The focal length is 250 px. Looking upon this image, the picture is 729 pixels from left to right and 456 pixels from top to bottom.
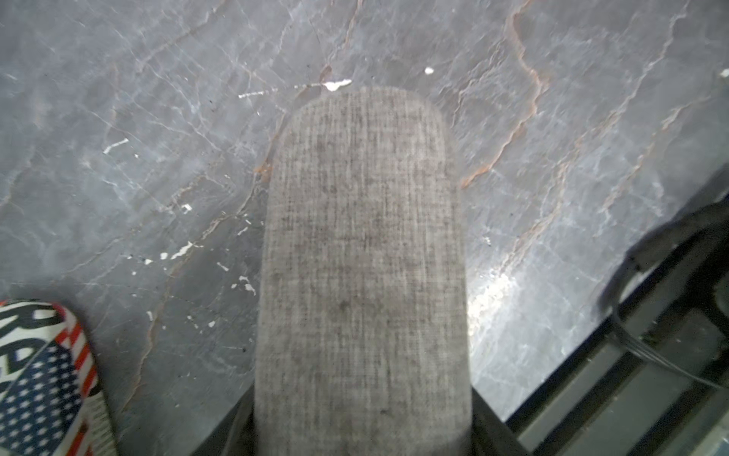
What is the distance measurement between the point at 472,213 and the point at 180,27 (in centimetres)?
20.6

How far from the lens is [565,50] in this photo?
150 mm

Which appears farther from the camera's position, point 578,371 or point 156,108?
point 156,108

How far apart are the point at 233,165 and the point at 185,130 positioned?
1.45 inches

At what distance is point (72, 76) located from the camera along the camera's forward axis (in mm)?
157

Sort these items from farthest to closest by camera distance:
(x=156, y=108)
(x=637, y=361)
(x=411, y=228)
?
(x=156, y=108) > (x=637, y=361) > (x=411, y=228)

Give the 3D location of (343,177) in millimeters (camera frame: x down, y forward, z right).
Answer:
(-14, 73, -5)

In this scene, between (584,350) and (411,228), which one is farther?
(584,350)

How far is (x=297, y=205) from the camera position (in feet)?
0.241

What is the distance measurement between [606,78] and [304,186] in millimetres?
188

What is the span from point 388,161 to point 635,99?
17.3cm

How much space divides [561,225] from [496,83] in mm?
84

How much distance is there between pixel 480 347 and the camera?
0.132 m

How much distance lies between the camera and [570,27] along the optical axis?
15.2 centimetres

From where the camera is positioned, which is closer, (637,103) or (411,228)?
(411,228)

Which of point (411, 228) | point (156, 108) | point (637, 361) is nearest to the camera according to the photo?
point (411, 228)

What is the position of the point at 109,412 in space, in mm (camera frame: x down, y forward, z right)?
(89, 133, -132)

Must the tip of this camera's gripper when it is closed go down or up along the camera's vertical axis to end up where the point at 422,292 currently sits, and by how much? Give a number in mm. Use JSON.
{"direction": "up", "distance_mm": 35}

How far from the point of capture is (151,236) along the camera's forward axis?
14.4 centimetres

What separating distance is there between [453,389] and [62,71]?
0.264 m

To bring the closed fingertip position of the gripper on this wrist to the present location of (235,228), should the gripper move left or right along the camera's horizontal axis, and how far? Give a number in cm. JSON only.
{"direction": "left", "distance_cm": 7.1}

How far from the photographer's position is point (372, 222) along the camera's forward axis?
0.229ft

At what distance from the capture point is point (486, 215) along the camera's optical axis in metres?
0.140

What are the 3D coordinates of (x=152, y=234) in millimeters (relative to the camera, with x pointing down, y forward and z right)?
(2, 144, -119)

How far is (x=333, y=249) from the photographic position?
2.77 inches

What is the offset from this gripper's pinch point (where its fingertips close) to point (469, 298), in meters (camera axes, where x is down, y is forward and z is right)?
(-0.017, 0.040, 0.057)

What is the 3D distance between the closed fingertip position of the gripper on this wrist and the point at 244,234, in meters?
0.094
